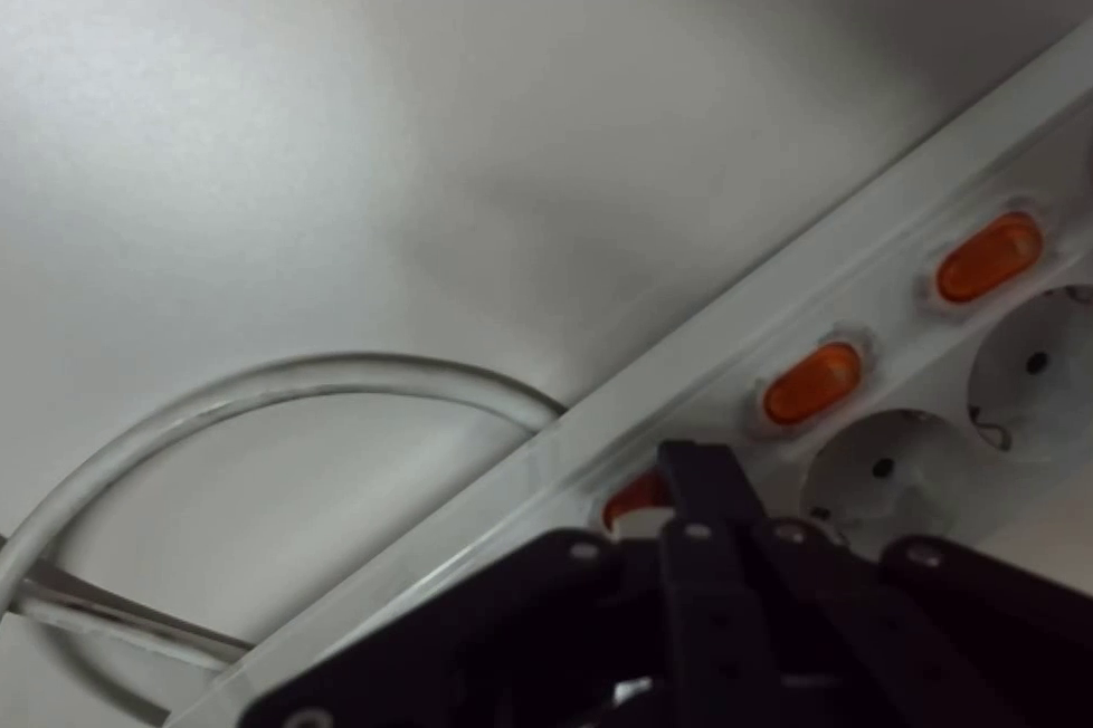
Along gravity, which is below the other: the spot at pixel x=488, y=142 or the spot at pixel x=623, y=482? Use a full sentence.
The one that's lower is the spot at pixel x=488, y=142.
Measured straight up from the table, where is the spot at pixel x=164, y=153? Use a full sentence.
The spot at pixel x=164, y=153 is 0.0 centimeters above the table.
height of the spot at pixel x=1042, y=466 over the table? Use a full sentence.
Measured up from the table, the spot at pixel x=1042, y=466 is at 4.3 centimeters.
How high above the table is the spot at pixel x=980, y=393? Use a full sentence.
The spot at pixel x=980, y=393 is 3.0 centimeters above the table.
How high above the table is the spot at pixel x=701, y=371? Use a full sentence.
The spot at pixel x=701, y=371 is 3.6 centimeters above the table.
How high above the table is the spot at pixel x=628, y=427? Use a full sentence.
Relative to the table, the height of the spot at pixel x=628, y=427 is 3.7 centimeters.
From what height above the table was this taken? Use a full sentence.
The lens's height over the table is 19.8 centimeters.
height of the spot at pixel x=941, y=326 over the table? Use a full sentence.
Measured up from the table, the spot at pixel x=941, y=326 is at 4.0 centimeters.
